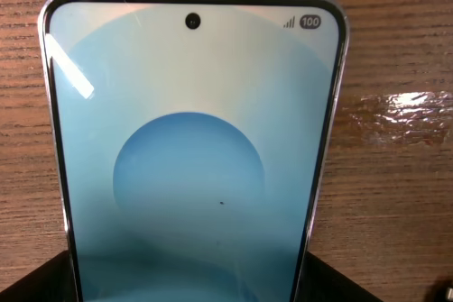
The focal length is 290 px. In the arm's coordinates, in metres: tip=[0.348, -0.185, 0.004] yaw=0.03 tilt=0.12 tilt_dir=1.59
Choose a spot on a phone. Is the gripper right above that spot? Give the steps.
Phone: at (192, 84)
Where the gripper would land: (185, 266)
Error right in the image ≈ 0.001 m
Error up in the image ≈ 0.058 m
Image right, in the arm's axes = (cos(yaw), sin(yaw)) = (cos(0.03), sin(0.03)) = (1.000, 0.030)
Image up, in the arm's axes = (-sin(yaw), cos(yaw)) = (-0.030, 1.000)
Move = error right * image right + error up * image up = 0.001 * (1.000, 0.030) + 0.058 * (-0.030, 1.000) = (-0.001, 0.058) m
Target = tip + move = (0.348, -0.185) + (-0.001, 0.058) = (0.347, -0.127) m
Length of the move = sqrt((-0.001)^2 + 0.058^2) = 0.058 m
Lined up (within 0.02 m)? 0.058 >= 0.02, so no
